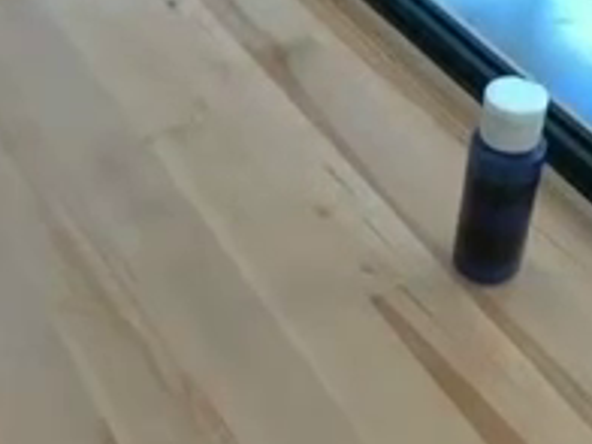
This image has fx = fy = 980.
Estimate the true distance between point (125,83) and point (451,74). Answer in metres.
0.194 metres.
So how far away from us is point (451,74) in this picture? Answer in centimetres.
59.9 centimetres.
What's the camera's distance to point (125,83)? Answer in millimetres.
596 millimetres.
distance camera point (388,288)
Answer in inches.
18.5 inches.
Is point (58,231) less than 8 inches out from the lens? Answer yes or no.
No.
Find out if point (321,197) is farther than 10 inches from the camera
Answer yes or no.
Yes.
